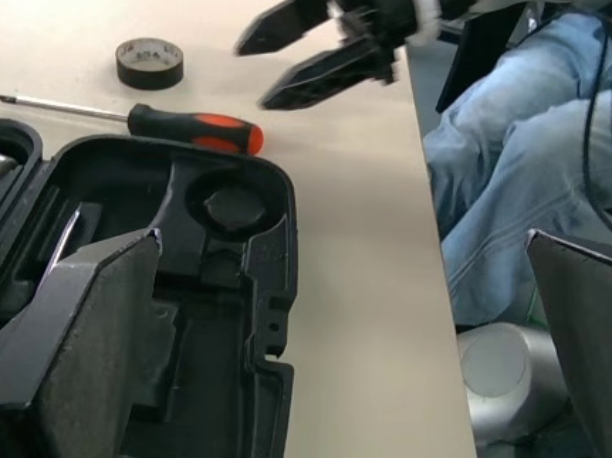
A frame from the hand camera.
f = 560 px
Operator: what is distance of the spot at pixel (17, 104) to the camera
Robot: 15.3 inches.
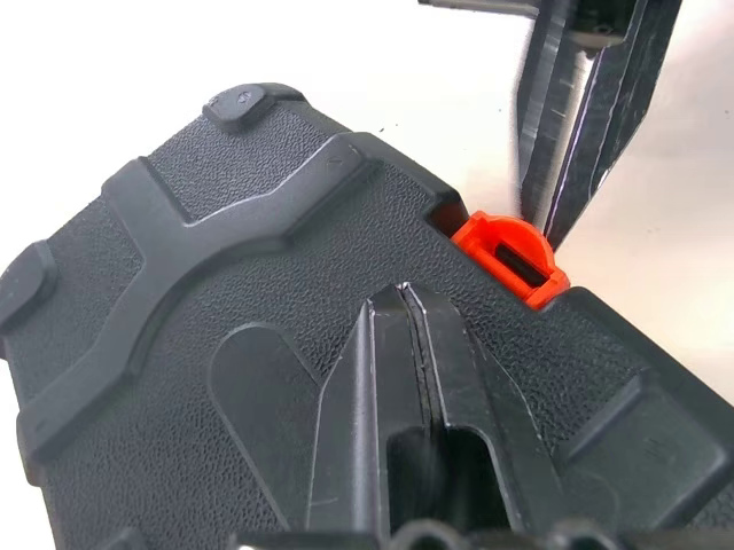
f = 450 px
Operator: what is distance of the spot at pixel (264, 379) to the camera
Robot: 4.5 inches.
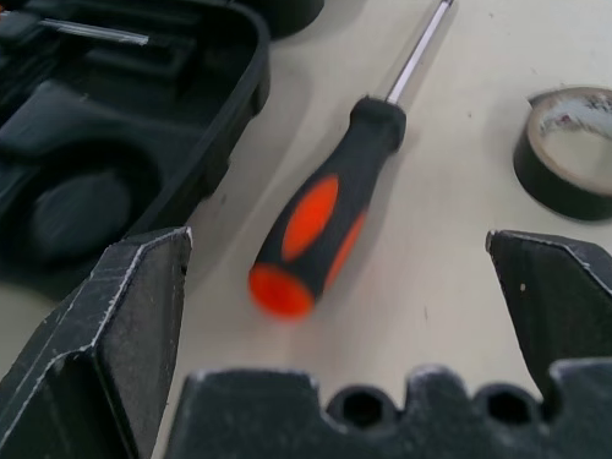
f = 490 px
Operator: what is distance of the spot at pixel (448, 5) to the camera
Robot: 9.7 inches.
